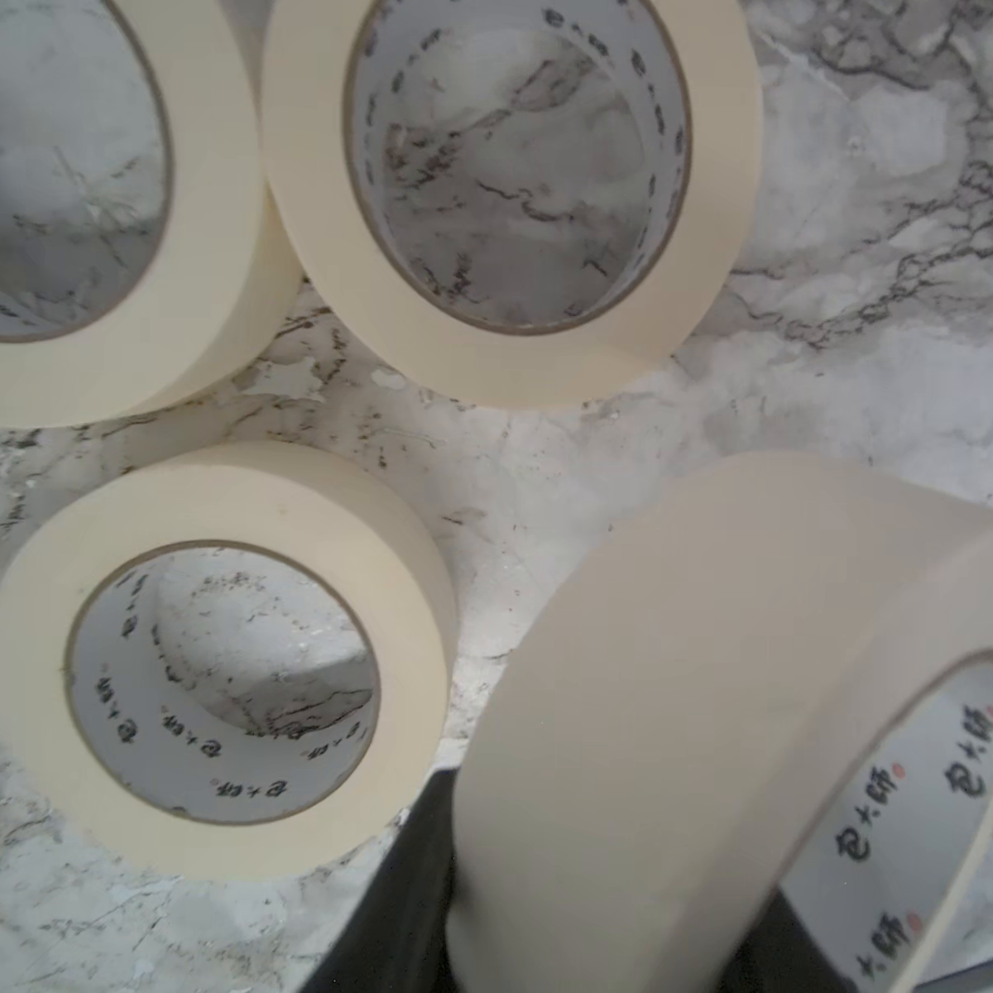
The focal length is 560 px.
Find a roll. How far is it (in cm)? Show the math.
Pixel: (216, 801)
Edges: (193, 454), (259, 877)
Apparent size = √((259 − 193)² + (877 − 454)²) = 428 px
True size ≈ 11.6 cm
Depth = focal length × true size / apparent size = 560 × 11.6 / 428 = 15.2 cm
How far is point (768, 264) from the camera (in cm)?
17.6
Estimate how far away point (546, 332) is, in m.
0.139
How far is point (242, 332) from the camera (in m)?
0.141
